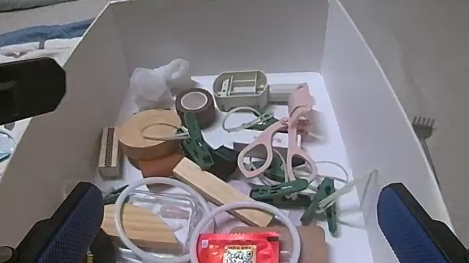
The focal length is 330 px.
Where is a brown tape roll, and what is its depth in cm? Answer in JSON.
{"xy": [196, 102], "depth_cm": 35.0}
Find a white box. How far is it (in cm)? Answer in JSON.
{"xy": [296, 35], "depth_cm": 38.6}
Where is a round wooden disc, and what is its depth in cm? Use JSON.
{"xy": [135, 147], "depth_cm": 29.0}
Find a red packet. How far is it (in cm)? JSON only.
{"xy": [237, 260], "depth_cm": 21.3}
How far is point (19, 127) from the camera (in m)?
0.350
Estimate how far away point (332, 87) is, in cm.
36.6
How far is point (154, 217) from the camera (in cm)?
23.5
